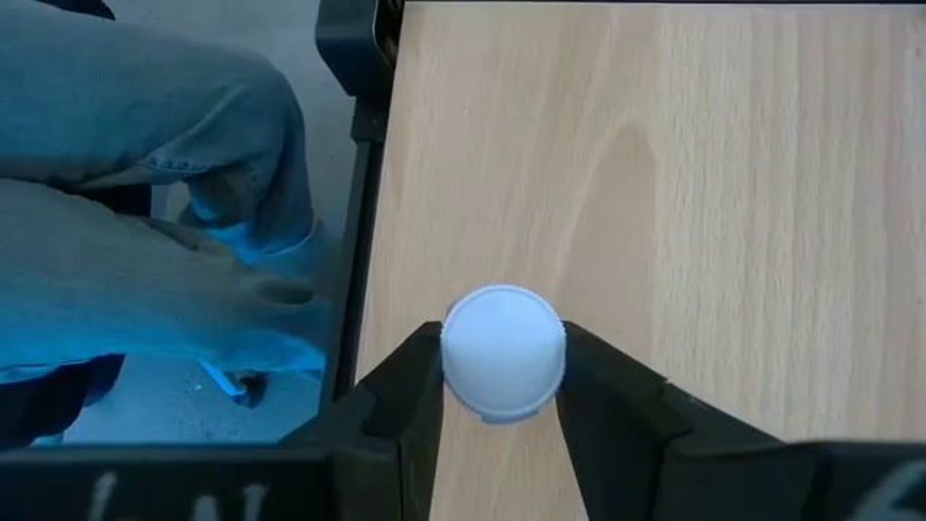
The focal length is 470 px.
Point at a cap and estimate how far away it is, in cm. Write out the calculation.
Pixel: (502, 333)
Edge pixels: (503, 285), (503, 421)
Span in the image = 421 - 285 = 136 px
Actual span: about 2.7 cm
Depth = focal length * actual span / span in the image = 470 * 2.7 / 136 = 9.3 cm
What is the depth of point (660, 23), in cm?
17.9
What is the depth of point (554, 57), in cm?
18.2
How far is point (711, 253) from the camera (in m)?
0.163
